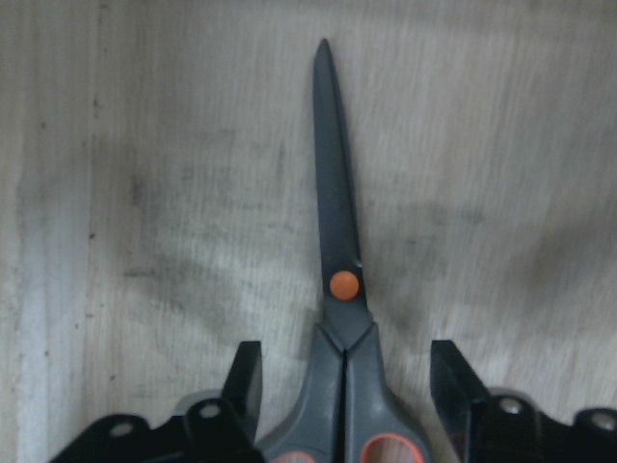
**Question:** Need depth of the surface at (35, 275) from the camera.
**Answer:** Close to 131 mm.

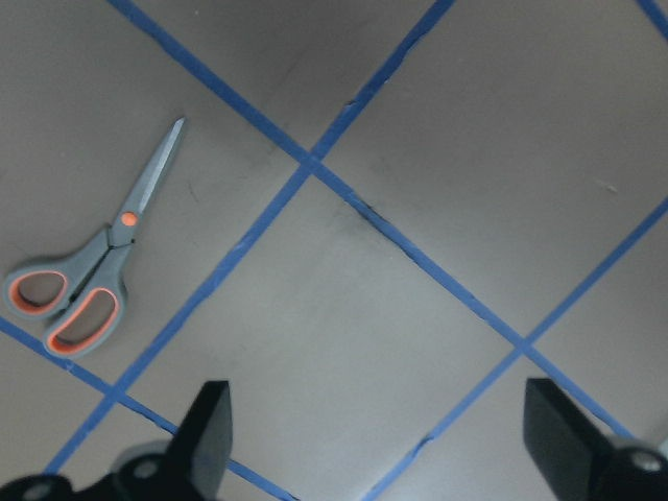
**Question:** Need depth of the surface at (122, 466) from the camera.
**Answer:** Close to 102 mm.

